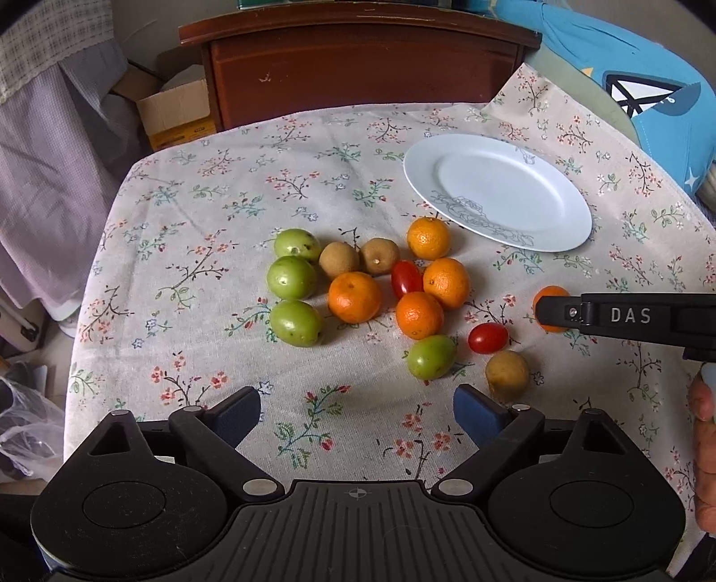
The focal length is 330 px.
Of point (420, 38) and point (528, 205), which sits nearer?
point (528, 205)

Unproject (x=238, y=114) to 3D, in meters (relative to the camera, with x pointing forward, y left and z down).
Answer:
(0.360, 0.156, -0.251)

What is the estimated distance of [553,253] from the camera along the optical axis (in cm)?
26.2

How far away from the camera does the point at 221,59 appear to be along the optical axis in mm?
293

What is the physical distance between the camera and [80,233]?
409 millimetres

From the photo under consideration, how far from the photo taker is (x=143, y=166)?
12.85 inches

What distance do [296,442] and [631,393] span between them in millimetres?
232

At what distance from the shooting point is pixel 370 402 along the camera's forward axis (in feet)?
0.59

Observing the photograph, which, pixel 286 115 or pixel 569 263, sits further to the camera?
pixel 286 115

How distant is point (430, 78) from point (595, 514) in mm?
502

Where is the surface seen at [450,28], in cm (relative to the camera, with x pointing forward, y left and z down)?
(30.7, -11.8, -36.3)

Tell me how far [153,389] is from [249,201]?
0.19m

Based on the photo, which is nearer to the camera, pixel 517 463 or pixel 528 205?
pixel 517 463

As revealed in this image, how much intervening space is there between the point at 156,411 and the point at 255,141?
325 millimetres

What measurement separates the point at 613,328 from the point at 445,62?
1.413 ft

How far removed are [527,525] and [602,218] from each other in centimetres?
37.5

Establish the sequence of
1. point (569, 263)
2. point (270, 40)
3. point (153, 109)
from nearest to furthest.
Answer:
point (569, 263), point (270, 40), point (153, 109)

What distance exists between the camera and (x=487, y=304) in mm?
226

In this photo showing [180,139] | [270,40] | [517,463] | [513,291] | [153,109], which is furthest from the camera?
[180,139]

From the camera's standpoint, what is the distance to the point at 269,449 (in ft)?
0.54

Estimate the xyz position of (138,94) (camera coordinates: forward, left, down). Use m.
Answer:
(0.405, 0.392, -0.383)

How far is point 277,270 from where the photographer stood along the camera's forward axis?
20.8cm

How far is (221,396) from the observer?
0.18 m
